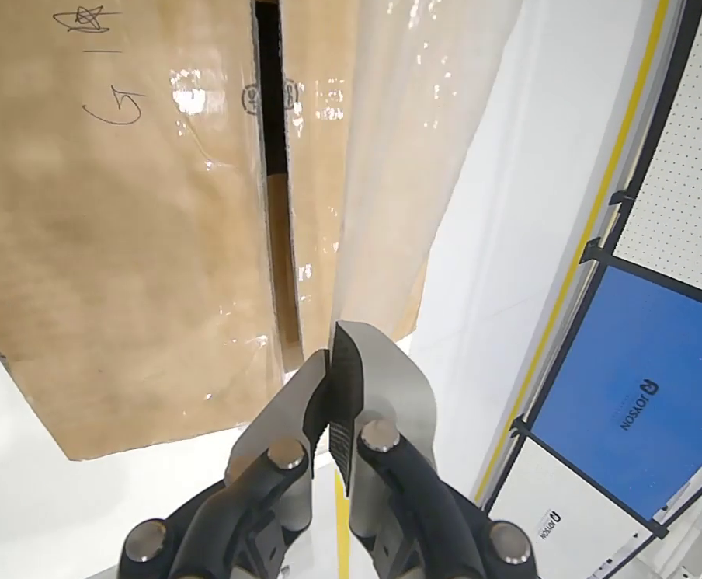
Euclidean the box at (52, 193)–the surface at (524, 357) (m):
2.6
the surface at (512, 444) z distance from camera (m):
3.0
distance from camera to the surface at (571, 277) (m):
2.2
dist the surface at (512, 444) to the surface at (678, 74) (m):
2.6
the surface at (142, 441) distance from lens (m):
0.2
distance camera to the surface at (678, 74) (m):
1.7
